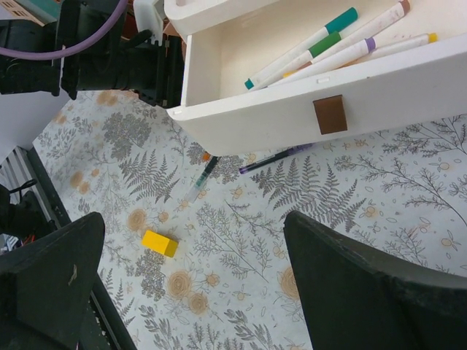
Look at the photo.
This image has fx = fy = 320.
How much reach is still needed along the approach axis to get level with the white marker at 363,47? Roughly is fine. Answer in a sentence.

The white marker at 363,47 is 17 cm ahead.

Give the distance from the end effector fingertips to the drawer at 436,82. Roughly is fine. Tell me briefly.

roughly 19 cm

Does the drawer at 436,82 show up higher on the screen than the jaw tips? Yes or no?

Yes.

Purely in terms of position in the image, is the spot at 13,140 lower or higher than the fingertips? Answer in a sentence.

In the image, the spot at 13,140 appears higher than the fingertips.

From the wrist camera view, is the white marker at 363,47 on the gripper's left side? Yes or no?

No.

